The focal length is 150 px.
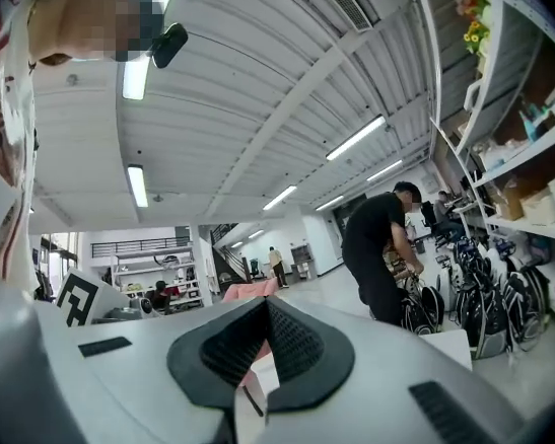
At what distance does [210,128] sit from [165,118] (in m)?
0.608

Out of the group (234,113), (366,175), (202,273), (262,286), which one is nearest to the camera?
(262,286)

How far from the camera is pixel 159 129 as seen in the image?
4.817 ft

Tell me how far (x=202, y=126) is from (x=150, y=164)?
3.701 feet

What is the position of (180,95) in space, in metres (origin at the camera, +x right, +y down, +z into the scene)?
(-1.056, -1.409, 1.201)

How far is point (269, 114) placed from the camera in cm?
188.2

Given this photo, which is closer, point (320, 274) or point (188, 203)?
point (188, 203)

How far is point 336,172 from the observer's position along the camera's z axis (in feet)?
13.911

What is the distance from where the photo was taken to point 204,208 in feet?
13.235

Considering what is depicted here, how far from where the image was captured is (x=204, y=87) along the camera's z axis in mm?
1235

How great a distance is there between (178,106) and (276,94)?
121.9cm

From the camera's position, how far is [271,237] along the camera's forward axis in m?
5.776

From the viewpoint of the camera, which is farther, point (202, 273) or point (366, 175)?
point (366, 175)

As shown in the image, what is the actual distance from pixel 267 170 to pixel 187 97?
86.07 inches

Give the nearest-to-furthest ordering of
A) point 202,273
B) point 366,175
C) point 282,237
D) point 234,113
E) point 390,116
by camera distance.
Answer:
point 234,113 < point 390,116 < point 202,273 < point 366,175 < point 282,237

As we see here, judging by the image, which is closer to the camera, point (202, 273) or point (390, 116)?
point (390, 116)

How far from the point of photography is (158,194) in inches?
106.51

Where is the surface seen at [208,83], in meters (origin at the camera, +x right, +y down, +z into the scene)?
(-0.723, -1.509, 1.210)

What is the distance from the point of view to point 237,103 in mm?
1589

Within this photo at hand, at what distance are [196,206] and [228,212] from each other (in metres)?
1.207

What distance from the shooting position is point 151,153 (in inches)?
68.65

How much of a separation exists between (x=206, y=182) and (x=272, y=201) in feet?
5.526

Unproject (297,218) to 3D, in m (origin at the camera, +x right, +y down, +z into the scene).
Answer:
(0.726, -0.126, 5.418)
